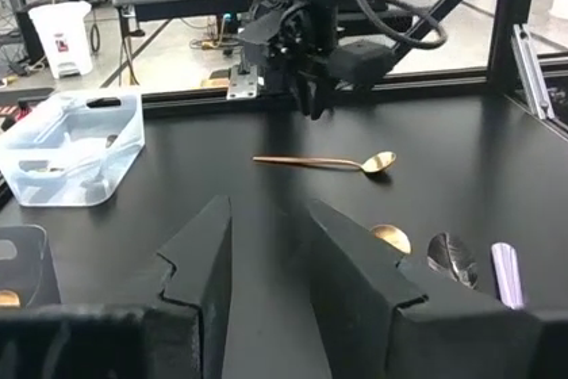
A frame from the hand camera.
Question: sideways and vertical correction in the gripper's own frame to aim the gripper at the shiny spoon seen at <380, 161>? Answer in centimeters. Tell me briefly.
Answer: You'd move 17.2cm right and 14.8cm down.

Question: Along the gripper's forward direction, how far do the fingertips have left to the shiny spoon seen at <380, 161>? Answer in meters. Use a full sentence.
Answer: Only counting the approach direction, the shiny spoon seen at <380, 161> is forward of the fingertip plane by 0.386m.

